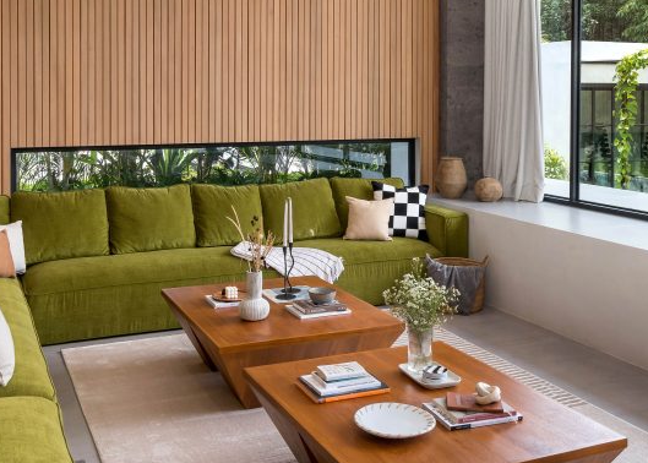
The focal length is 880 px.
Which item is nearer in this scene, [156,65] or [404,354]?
[404,354]

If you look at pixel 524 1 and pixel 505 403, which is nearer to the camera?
pixel 505 403

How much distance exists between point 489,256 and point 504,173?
0.98 m

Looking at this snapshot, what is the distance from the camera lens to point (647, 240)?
476 centimetres

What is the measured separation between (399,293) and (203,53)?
11.2 ft

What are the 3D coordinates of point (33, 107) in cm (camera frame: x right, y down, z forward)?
(-185, -80, 572)

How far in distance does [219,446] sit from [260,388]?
57 cm

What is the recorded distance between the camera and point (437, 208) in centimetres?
615

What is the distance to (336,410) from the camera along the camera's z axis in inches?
117

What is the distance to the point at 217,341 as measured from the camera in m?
3.89

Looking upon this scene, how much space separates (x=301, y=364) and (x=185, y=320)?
3.81 ft

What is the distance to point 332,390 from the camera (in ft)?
10.1

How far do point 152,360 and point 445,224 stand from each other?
7.41 ft

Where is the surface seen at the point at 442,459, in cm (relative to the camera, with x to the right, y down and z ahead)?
(34, 65, 256)

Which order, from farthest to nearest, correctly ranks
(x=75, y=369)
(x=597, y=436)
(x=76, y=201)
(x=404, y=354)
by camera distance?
(x=76, y=201)
(x=75, y=369)
(x=404, y=354)
(x=597, y=436)

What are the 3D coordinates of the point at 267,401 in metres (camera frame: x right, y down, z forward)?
(-0.19, 0.59, 3.15)

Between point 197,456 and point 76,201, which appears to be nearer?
point 197,456

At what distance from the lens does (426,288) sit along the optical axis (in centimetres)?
315

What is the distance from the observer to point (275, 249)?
18.3 ft

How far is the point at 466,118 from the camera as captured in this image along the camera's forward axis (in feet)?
22.4

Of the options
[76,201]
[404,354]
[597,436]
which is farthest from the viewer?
[76,201]

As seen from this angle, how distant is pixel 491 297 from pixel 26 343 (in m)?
3.15

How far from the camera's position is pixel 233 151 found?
6.31m
